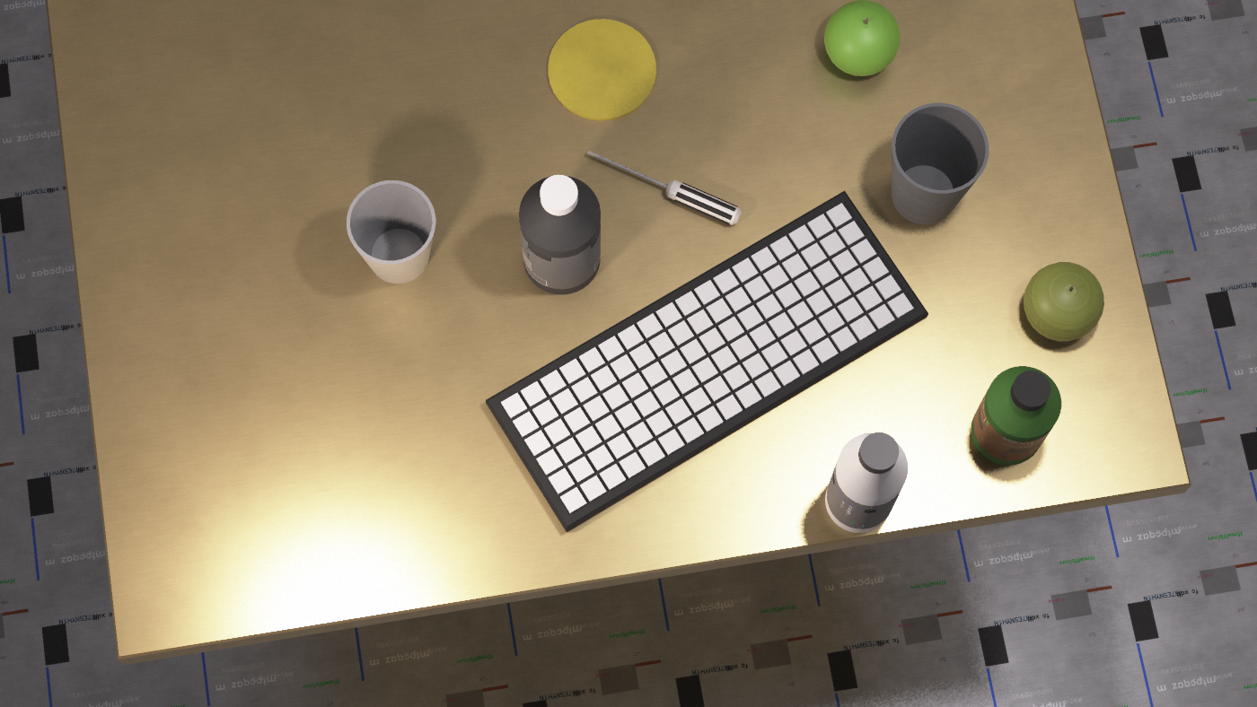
Work out how far pixel (926, 167) is from the screwdriver at (690, 196). Report lengths in meters. Roughly is fine. Answer in a sentence. Taking depth into account, pixel (926, 167) and the screwdriver at (690, 196) are 0.2 m apart.
What's the z-distance of pixel (689, 431) from the camera (meters)? Roughly is fine. Answer in a sentence. The estimated depth of pixel (689, 431) from the camera is 2.1 m.
How far off is pixel (215, 190) from whoever took this picture (meters)? Roughly is fine. Answer in a sentence. The camera sees pixel (215, 190) at a depth of 2.1 m.
what is distance of the screwdriver at (690, 196) to the camera
Report lengths in meters. Roughly is fine. Answer in a sentence. Looking through the camera, the screwdriver at (690, 196) is about 2.1 m away.
At what distance from the camera does the cup at (936, 161) appear (meters)? Roughly is fine. Answer in a sentence. The cup at (936, 161) appears at a camera distance of 2.1 m.
